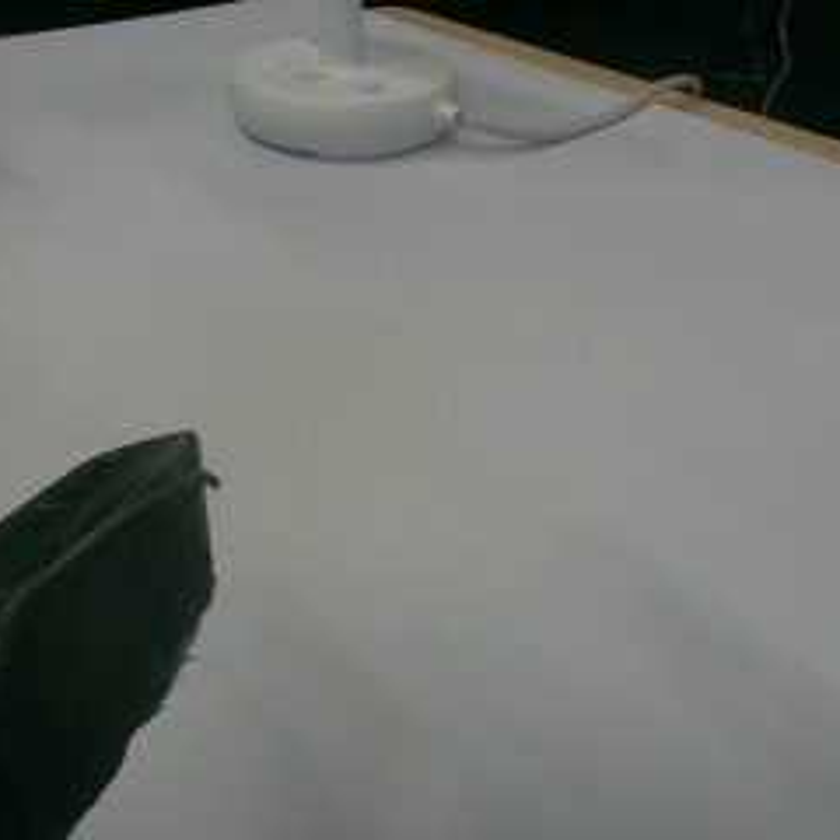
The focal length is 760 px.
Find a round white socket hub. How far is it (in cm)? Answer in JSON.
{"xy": [327, 110], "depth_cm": 35.2}
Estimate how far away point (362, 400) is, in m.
0.23
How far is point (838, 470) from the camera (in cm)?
22.4
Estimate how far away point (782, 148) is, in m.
0.43
